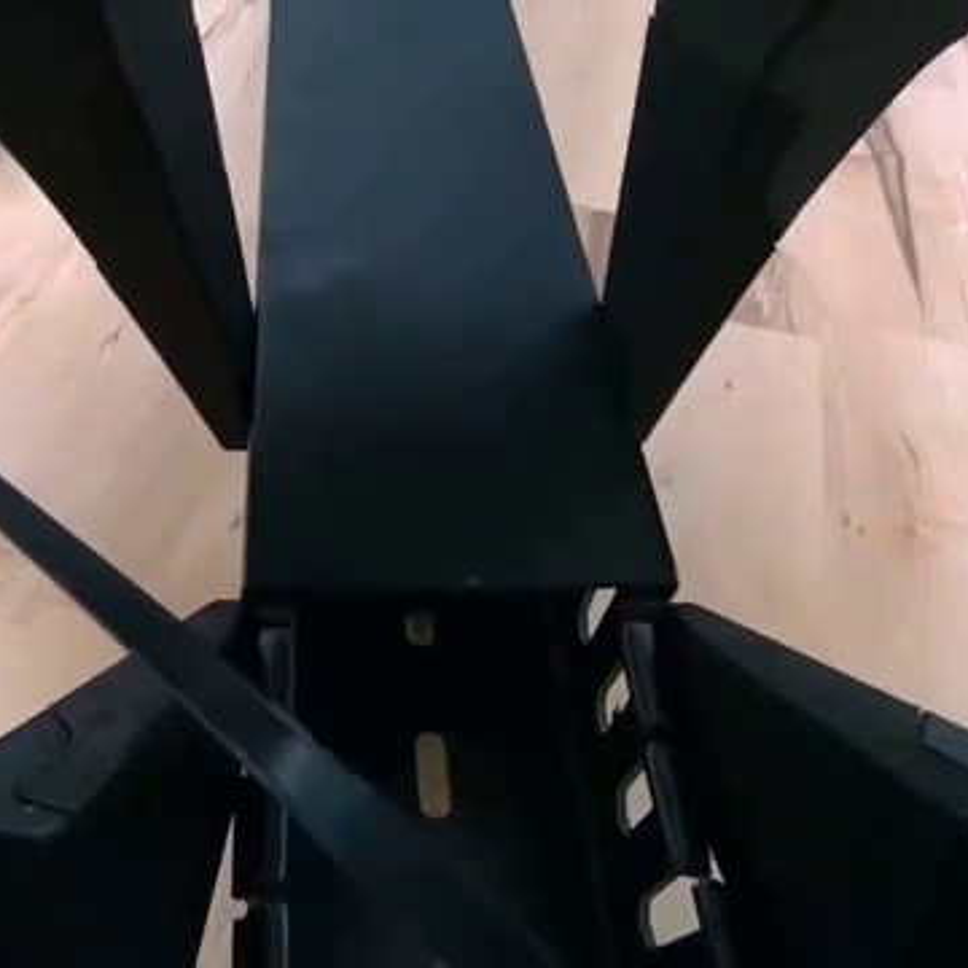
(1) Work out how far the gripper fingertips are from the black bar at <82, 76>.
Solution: 7.5 centimetres
